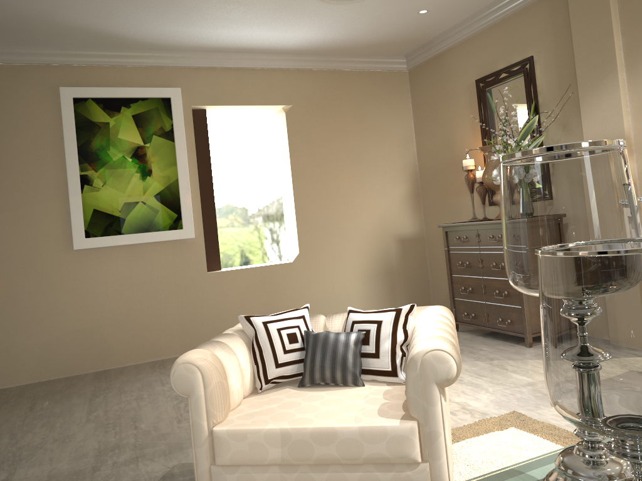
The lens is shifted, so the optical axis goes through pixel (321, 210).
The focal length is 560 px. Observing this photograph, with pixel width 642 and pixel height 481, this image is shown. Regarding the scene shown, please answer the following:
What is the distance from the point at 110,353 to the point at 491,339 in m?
2.73

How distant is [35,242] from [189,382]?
2849 mm

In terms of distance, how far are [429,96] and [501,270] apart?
6.41 ft

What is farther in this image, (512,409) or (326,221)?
(326,221)

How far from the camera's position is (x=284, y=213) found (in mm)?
4947

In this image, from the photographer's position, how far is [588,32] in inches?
131

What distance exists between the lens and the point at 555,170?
40.0 inches

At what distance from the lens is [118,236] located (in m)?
4.09

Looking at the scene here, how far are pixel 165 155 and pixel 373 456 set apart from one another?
129 inches

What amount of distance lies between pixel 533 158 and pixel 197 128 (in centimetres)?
381

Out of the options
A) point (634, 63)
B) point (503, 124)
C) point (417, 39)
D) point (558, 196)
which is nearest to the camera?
point (558, 196)

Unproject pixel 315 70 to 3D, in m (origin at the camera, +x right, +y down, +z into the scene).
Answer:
(-0.05, -1.23, 4.87)

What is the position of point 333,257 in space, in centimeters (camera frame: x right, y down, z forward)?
(11, 40, 482)

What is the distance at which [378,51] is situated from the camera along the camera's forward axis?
4947 mm

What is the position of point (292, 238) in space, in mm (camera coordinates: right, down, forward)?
(-248, 245, 4823)

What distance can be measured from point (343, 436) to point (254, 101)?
3.53 meters

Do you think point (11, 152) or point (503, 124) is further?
point (11, 152)

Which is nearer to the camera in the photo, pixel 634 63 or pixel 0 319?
pixel 634 63

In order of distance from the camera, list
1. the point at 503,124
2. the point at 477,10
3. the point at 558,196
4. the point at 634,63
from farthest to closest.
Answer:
the point at 477,10, the point at 503,124, the point at 634,63, the point at 558,196

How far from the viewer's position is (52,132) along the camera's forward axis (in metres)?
4.01

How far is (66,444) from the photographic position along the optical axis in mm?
2567

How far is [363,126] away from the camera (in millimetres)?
5022

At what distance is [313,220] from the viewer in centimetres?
477
